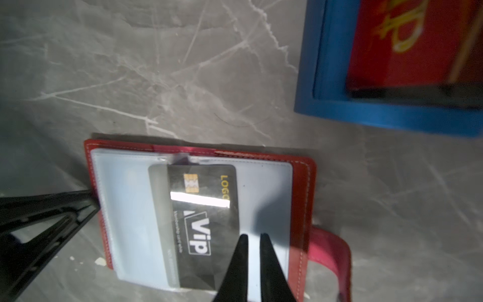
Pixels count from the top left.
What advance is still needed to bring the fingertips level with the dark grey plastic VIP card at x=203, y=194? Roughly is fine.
2 cm.
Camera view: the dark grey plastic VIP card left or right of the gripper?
Hmm, left.
